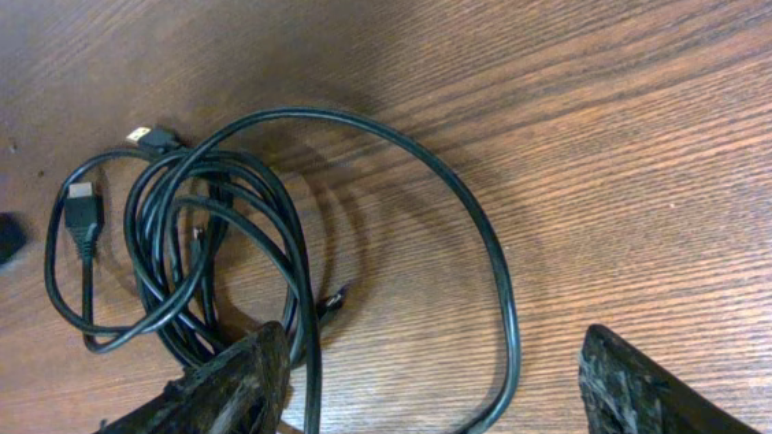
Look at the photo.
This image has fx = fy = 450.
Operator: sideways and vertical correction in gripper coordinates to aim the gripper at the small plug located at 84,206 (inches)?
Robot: left 9.7 inches, down 2.6 inches
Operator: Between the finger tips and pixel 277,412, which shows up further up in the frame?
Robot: the finger tips
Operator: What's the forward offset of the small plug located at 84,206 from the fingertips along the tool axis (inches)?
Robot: 8.0 inches
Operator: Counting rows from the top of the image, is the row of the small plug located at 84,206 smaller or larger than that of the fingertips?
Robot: smaller
